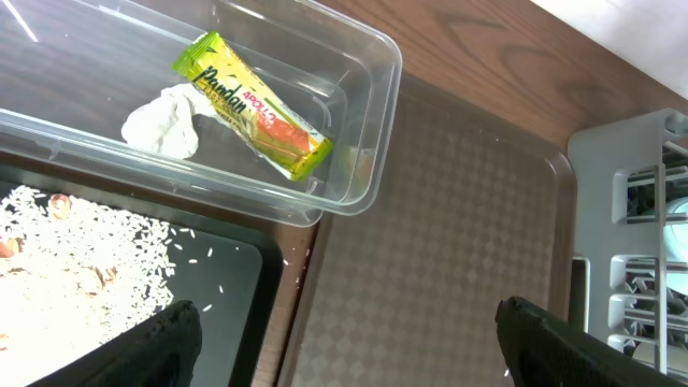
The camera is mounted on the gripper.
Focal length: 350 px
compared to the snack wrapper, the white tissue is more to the left in this shot.
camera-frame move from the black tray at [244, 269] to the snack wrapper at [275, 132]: 24 millimeters right, 114 millimeters up and 9 millimeters forward
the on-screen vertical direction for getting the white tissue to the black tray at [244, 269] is down
